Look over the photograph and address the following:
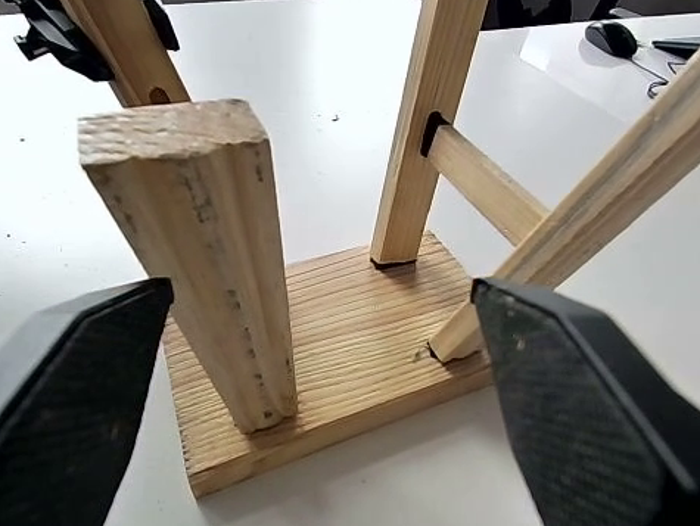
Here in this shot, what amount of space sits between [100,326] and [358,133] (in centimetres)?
48.7

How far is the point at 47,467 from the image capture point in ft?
0.20

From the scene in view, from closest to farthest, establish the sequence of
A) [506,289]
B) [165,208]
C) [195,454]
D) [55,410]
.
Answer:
[55,410]
[506,289]
[165,208]
[195,454]

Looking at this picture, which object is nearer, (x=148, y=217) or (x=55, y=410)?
(x=55, y=410)

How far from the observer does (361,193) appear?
45.1cm

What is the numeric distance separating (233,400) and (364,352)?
0.11 meters

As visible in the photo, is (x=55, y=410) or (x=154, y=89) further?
(x=154, y=89)

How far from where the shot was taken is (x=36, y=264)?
1.165 ft

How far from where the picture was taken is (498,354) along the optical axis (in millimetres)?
90

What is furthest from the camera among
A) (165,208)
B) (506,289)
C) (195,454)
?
(195,454)

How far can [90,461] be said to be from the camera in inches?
2.72

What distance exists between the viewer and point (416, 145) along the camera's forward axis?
279 millimetres

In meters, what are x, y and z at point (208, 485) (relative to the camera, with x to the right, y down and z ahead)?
(-0.078, 0.122, 0.244)

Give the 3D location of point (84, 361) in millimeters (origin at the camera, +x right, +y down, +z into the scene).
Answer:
(-41, 15, 68)

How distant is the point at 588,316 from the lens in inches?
2.84

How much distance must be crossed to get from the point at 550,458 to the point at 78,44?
29.4cm

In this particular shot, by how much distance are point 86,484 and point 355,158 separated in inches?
17.80

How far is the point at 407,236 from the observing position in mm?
331

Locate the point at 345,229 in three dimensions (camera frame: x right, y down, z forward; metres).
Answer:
(-0.004, -0.031, 0.414)

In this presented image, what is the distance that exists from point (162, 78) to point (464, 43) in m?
0.19

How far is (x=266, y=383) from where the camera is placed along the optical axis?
20.7cm

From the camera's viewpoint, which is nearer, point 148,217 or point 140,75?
point 148,217

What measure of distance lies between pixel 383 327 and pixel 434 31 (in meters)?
0.18
